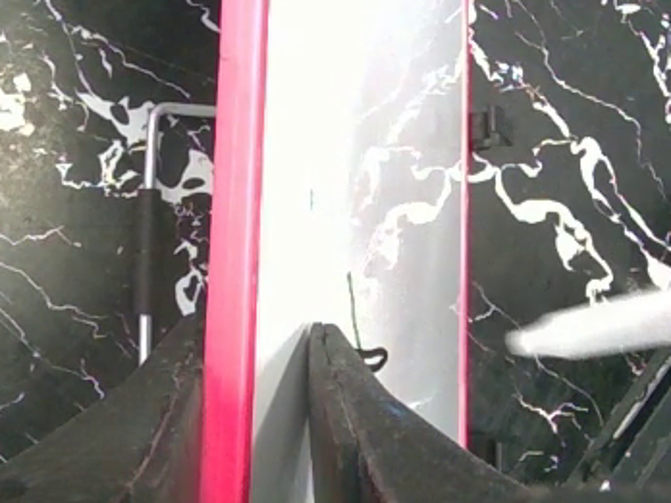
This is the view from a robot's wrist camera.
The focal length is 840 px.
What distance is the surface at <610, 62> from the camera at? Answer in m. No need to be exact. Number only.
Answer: 0.45
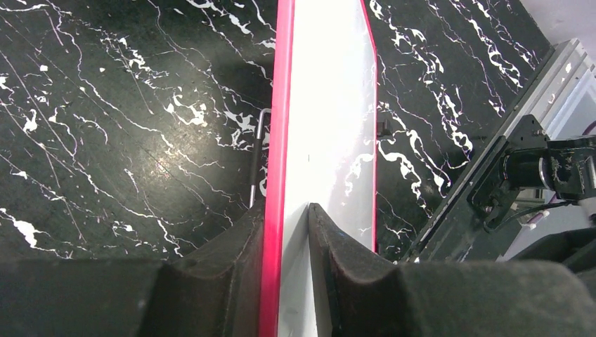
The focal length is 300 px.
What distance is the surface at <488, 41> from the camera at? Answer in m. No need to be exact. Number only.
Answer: 0.48
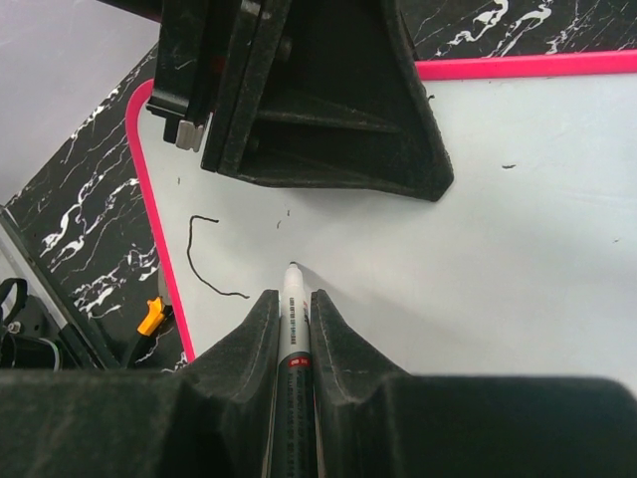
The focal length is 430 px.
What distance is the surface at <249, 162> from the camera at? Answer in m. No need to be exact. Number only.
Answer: 0.13
